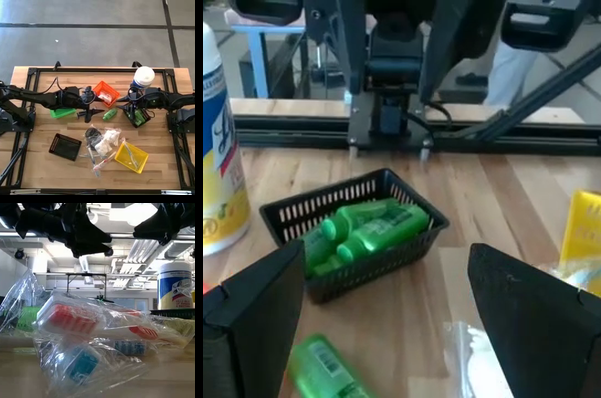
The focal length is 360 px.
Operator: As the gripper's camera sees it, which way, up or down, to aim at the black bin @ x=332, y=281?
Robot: Down.
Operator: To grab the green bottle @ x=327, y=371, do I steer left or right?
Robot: Left.
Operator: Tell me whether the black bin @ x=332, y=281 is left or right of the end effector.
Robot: Left.
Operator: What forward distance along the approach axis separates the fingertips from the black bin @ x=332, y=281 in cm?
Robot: Roughly 16.6 cm.
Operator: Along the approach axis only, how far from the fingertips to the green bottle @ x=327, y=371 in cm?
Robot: Roughly 10.2 cm.
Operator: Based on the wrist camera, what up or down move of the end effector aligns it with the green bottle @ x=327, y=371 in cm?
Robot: Down by 14.6 cm.
